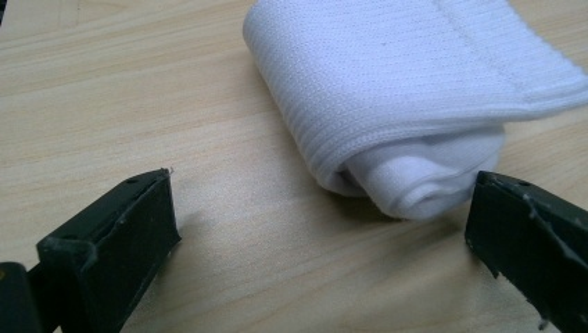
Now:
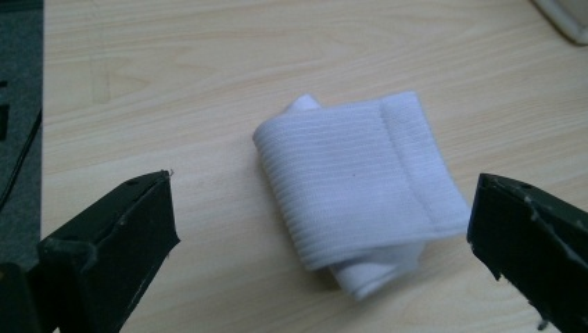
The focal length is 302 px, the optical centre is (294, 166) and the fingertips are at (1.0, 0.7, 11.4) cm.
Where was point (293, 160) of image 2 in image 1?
[294, 33]
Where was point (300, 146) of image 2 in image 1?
[303, 17]
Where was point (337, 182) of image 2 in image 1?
[359, 51]
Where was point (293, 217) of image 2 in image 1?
[294, 103]
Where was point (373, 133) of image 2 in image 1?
[409, 1]
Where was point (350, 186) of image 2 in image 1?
[379, 55]
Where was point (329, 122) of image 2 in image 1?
out of view
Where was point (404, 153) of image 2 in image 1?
[457, 14]
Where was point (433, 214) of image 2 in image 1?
[517, 78]
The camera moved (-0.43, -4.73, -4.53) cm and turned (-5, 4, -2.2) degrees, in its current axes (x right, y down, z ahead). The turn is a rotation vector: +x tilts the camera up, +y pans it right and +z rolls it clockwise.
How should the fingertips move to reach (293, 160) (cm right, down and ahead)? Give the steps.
Match in image 1: (294, 33)
Lens distortion: small
Corrected for the turn = (294, 33) rotated by (5, -4, 2.2) degrees = (278, 0)
Disparity in y = 0 − 160 = -160 px
Pixels from centre = 0 − 166 = -166 px
Depth = (focal length × move down − pixels from centre × move ahead) ÷ disparity = (302 × (-4.73) − (-166) × (-4.53)) ÷ (-160) = (-1428.46 − 751.98) ÷ (-160) = -2180.44 ÷ (-160) = 13.6 cm
Right of the camera = (x − centre x) × depth ÷ focal length = (293 − 294) × 13.6 ÷ 302 = 0.0 cm
Down from the camera = (y − centre y) × depth ÷ focal length = (160 − 166) × 13.6 ÷ 302 = -0.3 cm
Offset = (right, down, depth) − fingertips = (0.0, -0.3, 13.6) − (1.0, 0.7, 11.4) = (-1.0, -1.0, 2.2) cm
Between the fingers? no
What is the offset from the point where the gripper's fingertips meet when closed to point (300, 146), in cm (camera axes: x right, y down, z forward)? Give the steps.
Match in image 1: (303, 17)
Lens distortion: small
Corrected for the turn = (303, 17) rotated by (5, -4, 2.2) degrees = (288, -17)
Disparity in y = -17 − 146 = -163 px
Pixels from centre = -17 − 166 = -183 px
Depth = (focal length × move down − pixels from centre × move ahead) ÷ disparity = (302 × (-4.73) − (-183) × (-4.53)) ÷ (-163) = (-1428.46 − 828.99) ÷ (-163) = -2257.45 ÷ (-163) = 13.8 cm
Right of the camera = (x − centre x) × depth ÷ focal length = (300 − 294) × 13.8 ÷ 302 = 0.3 cm
Down from the camera = (y − centre y) × depth ÷ focal length = (146 − 166) × 13.8 ÷ 302 = -0.9 cm
Offset = (right, down, depth) − fingertips = (0.3, -0.9, 13.8) − (1.0, 0.7, 11.4) = (-0.7, -1.6, 2.4) cm
Between the fingers? no
